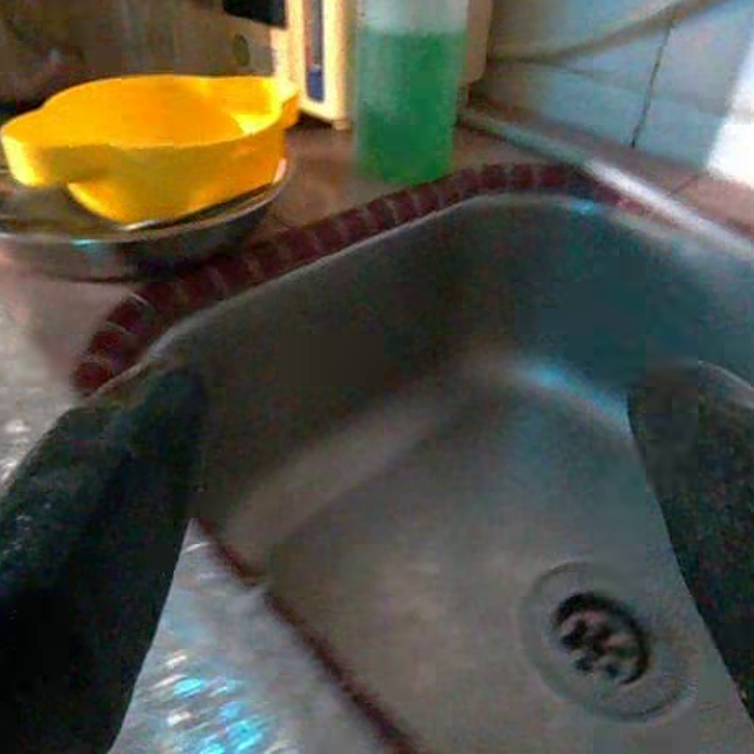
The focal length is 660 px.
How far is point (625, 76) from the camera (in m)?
0.453
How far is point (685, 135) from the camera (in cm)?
43.9
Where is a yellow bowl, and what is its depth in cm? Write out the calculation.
Position in the image: (145, 148)
Endpoints: (7, 159), (282, 136)
Apparent span = sqrt((282 - 7)^2 + (159 - 136)^2) = 276 px
True span: about 11.7 cm
Depth = focal length * true span / apparent span = 660 * 11.7 / 276 = 28.0 cm
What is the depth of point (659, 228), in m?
0.383
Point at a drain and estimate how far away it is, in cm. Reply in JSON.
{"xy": [604, 635], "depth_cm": 33.9}
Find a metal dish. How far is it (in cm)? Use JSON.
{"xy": [53, 236], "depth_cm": 27.2}
